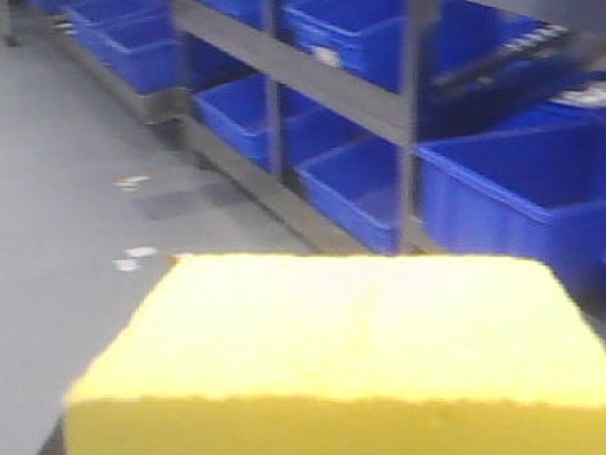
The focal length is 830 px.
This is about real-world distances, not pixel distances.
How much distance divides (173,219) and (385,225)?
871 millimetres

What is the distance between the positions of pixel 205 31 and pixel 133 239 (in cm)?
65.4

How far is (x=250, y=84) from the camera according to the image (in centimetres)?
266.8

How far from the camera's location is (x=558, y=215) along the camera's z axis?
1.20 meters

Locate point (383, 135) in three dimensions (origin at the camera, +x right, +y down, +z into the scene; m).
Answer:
(0.166, -0.190, 1.706)

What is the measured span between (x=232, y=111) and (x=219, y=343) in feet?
8.55

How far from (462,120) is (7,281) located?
4.142ft

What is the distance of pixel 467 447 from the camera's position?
0.250 ft

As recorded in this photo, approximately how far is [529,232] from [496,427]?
1.22m

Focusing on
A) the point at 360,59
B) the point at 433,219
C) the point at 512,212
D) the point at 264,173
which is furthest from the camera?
the point at 264,173

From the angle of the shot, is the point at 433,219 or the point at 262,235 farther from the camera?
the point at 262,235

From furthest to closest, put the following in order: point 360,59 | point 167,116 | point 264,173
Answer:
point 167,116 > point 264,173 > point 360,59

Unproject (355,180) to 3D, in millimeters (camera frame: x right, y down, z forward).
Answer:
(140, -127, 2228)

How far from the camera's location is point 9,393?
1774mm

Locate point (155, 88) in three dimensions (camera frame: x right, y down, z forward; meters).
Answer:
(-0.512, -0.487, 2.957)

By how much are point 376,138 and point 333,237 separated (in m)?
0.32

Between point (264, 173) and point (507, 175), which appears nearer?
point (507, 175)

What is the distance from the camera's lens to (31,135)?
3.17 metres

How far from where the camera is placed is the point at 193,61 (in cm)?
274.9

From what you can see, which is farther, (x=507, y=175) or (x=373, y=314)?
(x=507, y=175)

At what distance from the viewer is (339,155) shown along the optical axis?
2197mm

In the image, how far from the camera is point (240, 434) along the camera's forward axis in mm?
77

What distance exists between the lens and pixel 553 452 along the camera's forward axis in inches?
3.01
